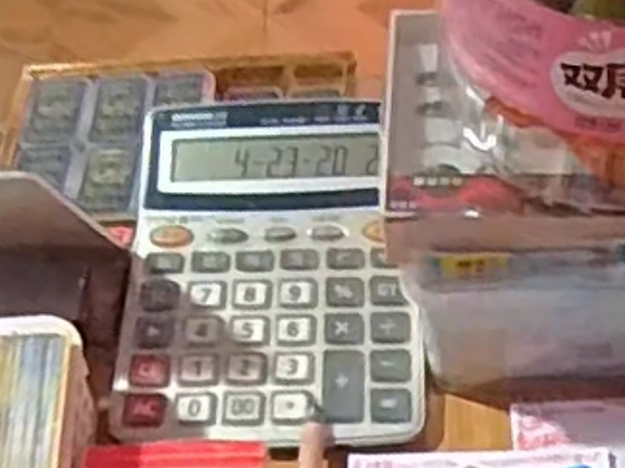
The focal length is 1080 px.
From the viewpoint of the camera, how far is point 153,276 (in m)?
0.580

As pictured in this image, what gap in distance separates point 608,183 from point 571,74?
0.304 ft

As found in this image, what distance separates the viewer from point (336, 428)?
0.527 meters

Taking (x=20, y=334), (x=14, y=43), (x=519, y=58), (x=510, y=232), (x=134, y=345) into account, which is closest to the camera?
(x=519, y=58)

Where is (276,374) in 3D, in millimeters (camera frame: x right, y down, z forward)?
(-17, 70, 543)

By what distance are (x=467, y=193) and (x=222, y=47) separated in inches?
51.01

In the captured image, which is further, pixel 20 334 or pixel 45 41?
pixel 45 41

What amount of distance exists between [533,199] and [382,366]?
5.74 inches

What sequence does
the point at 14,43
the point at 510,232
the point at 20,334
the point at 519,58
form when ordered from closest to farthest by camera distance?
the point at 519,58 < the point at 510,232 < the point at 20,334 < the point at 14,43

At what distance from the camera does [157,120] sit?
621mm

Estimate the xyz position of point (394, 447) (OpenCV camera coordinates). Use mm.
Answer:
(41, 105, 534)

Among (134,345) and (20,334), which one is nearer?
(20,334)

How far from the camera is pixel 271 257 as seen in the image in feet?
1.905

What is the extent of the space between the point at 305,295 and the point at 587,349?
0.148 metres

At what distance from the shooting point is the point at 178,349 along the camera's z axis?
0.558m

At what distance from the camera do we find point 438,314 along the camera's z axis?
48.3 cm

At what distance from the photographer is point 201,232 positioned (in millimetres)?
594

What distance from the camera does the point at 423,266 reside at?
46.0 centimetres

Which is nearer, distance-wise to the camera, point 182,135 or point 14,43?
point 182,135

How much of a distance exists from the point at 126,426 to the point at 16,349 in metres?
0.076

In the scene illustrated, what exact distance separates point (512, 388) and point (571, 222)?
136 mm

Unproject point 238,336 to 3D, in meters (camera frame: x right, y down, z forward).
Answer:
(-0.037, 0.052, 0.558)

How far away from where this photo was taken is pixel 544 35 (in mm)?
355
